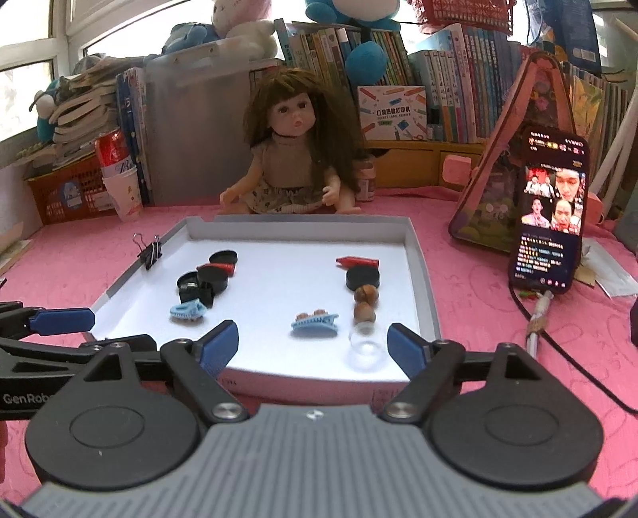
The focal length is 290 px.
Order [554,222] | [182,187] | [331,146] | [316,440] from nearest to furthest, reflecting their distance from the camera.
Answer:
1. [316,440]
2. [554,222]
3. [331,146]
4. [182,187]

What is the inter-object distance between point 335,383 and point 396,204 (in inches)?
14.17

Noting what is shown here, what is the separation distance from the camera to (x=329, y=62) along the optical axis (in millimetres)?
464

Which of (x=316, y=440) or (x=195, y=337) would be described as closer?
(x=316, y=440)

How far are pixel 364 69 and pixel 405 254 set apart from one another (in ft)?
1.06

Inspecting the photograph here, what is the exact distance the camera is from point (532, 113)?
0.747ft

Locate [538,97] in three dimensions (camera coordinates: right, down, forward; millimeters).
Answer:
(237, -166, 216)

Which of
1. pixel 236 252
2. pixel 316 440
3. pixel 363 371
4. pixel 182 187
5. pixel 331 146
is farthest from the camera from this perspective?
pixel 182 187

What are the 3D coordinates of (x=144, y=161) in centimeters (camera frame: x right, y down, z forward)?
(-34.6, -18.8, 51.0)

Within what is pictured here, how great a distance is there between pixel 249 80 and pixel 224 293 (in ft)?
1.24

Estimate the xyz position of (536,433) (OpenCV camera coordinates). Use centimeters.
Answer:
(4.5, 3.6, 3.9)

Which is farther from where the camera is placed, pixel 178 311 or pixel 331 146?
pixel 331 146

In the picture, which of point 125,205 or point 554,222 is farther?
point 125,205

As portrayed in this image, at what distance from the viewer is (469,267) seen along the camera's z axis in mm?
305

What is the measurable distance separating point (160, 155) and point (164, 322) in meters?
0.40

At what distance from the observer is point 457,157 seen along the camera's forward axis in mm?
355

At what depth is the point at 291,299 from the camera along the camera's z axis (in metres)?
0.28

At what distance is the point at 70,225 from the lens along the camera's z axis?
53.3 cm

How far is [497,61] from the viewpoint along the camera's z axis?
389 mm

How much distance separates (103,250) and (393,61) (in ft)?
1.97

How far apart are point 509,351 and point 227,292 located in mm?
265

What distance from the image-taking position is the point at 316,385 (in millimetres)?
167

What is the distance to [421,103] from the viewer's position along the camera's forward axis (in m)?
0.43
